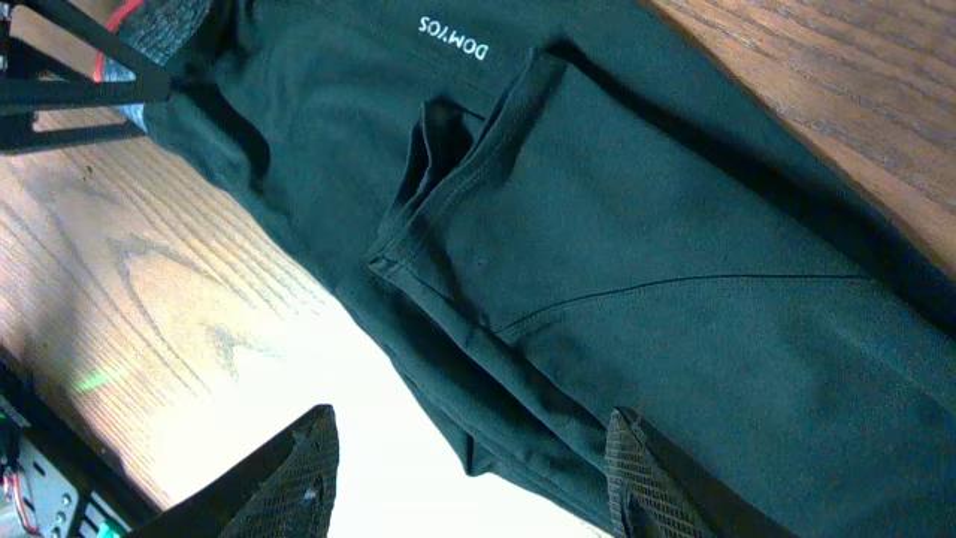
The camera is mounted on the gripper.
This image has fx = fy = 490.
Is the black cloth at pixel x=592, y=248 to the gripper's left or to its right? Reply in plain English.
Right, as far as I can tell.
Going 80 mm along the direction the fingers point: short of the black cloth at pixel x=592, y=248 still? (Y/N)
Y
